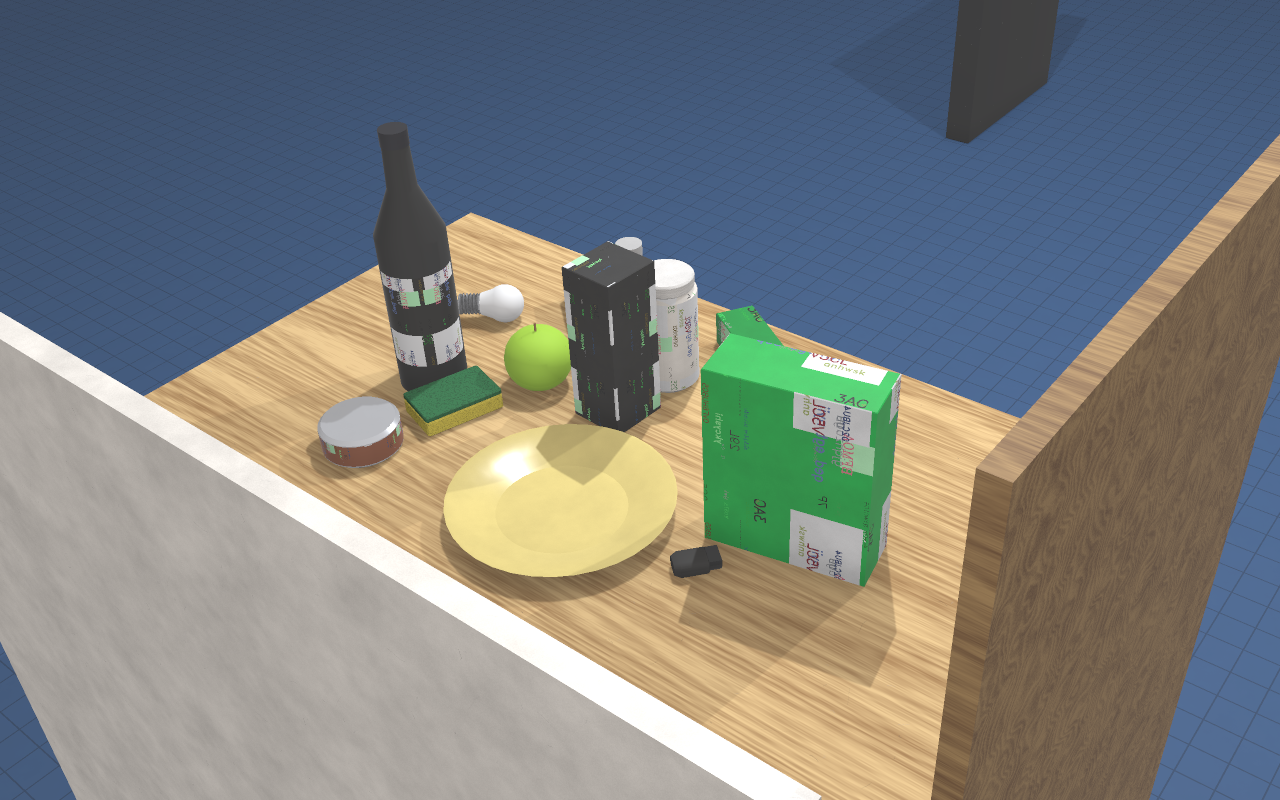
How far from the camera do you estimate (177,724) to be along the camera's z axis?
1149 mm

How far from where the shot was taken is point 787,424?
1.105 m

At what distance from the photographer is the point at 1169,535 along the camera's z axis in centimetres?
103.2

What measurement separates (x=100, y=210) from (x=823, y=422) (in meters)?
2.630

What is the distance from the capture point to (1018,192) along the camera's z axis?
3059mm

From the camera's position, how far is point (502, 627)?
2.262ft

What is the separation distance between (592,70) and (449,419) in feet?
8.498

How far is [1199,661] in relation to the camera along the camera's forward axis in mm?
1886

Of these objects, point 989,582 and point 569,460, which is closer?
point 989,582

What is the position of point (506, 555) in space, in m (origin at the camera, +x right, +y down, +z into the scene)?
(-0.124, 0.144, 1.207)

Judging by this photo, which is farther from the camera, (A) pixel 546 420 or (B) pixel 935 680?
(A) pixel 546 420

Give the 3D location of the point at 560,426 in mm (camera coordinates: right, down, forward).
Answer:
(-82, 27, 1349)

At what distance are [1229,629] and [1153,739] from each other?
651 millimetres

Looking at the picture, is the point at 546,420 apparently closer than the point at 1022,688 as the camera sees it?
No

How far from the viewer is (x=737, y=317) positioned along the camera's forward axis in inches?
57.71

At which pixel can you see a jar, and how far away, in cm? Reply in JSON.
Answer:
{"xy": [676, 325], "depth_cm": 136.5}

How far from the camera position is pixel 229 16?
4.295 metres

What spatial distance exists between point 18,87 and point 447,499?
128.56 inches

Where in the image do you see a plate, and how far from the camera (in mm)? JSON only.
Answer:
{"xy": [560, 500], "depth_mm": 1279}
